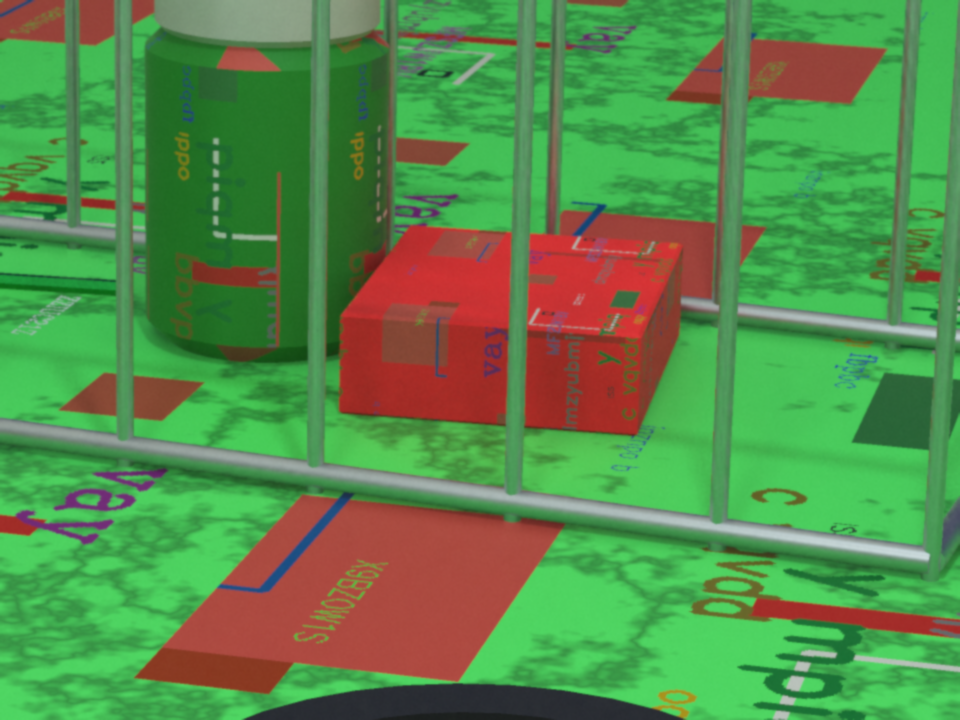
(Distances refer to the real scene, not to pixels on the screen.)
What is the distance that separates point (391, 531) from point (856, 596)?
0.11 m

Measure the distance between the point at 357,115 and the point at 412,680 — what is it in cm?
23.3

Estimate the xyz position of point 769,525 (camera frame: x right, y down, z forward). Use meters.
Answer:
(0.065, 0.037, 0.782)

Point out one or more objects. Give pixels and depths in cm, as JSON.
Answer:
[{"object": "jar", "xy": [258, 172], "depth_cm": 89.4}]

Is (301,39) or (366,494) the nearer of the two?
(366,494)

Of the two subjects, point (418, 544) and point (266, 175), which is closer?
point (418, 544)

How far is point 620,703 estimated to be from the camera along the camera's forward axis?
22.58 inches

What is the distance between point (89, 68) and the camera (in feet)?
4.12

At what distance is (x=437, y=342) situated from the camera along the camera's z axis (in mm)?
865

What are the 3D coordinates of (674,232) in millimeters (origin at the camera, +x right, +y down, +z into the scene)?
(59, -39, 1055)

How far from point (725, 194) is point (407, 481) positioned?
105 mm

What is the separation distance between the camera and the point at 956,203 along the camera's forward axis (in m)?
0.74

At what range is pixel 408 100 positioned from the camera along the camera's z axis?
1.22m

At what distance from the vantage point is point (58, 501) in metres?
0.81

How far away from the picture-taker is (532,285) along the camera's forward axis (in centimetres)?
89.6

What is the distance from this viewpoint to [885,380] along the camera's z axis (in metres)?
0.91

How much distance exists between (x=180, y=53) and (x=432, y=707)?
360 millimetres

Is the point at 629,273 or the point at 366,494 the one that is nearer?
the point at 366,494
